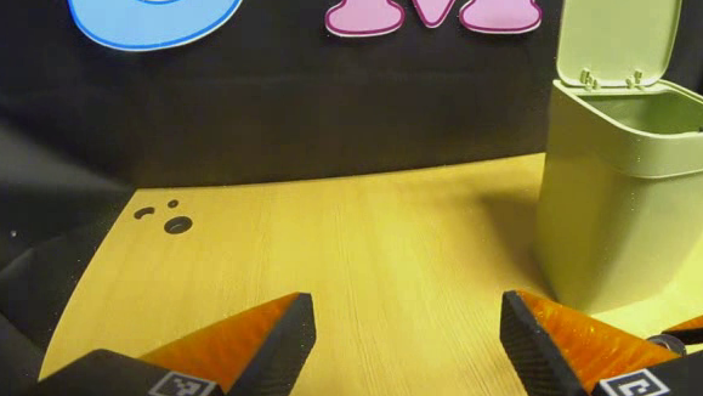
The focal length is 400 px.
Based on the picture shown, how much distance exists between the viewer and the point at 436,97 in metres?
0.612

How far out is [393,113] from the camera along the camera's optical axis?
0.630 m

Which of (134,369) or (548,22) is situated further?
(548,22)

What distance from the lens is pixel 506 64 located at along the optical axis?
1.861ft

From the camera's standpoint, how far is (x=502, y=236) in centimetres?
56.3

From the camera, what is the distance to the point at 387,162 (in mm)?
707

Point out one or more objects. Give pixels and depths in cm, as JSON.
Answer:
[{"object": "wooden table", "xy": [373, 260], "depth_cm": 55.2}]

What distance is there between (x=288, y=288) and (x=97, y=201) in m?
0.482

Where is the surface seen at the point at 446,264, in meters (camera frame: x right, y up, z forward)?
(0.129, -0.109, 0.530)

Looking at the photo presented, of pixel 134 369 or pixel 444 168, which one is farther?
pixel 444 168

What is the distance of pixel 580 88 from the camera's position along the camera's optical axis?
16.49 inches

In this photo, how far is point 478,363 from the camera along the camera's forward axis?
380 millimetres

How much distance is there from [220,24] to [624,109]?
0.590 metres

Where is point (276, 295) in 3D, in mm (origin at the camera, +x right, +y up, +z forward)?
(-102, -151, 502)

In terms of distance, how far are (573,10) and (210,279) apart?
0.629m

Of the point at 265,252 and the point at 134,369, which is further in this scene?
the point at 265,252

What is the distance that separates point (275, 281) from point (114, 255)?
29.6 cm

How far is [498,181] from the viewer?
0.695 m
